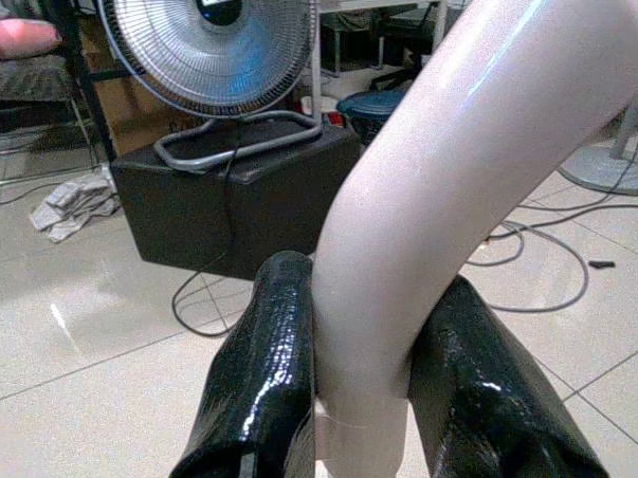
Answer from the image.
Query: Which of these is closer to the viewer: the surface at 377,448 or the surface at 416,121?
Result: surface at 416,121
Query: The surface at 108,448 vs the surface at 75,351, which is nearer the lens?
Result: surface at 108,448
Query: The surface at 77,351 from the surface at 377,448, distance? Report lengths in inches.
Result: 37.6
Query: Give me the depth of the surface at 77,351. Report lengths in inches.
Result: 34.6
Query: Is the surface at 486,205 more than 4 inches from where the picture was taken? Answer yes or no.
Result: No.
